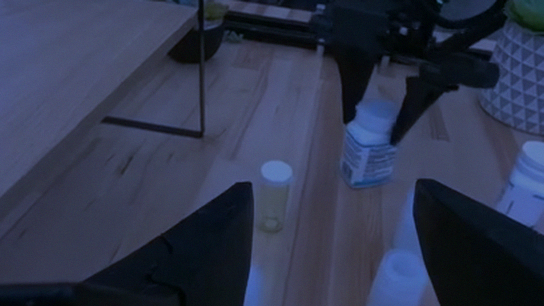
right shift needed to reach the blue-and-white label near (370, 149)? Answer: Yes
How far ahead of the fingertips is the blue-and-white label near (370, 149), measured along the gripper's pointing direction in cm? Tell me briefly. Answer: The approach-axis offset between the TCP and the blue-and-white label near (370, 149) is 28.5cm.
